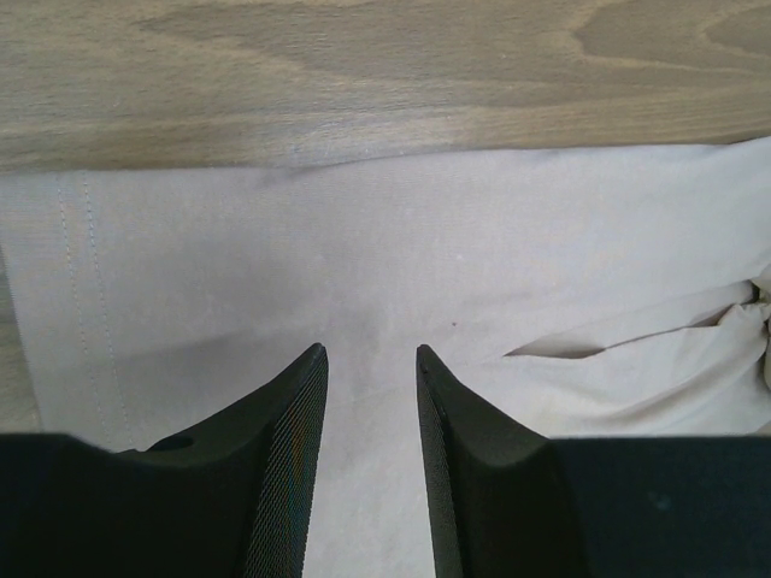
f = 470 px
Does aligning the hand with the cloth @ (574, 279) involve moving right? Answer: yes
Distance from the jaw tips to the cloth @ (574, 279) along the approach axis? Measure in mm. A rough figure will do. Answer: 87 mm
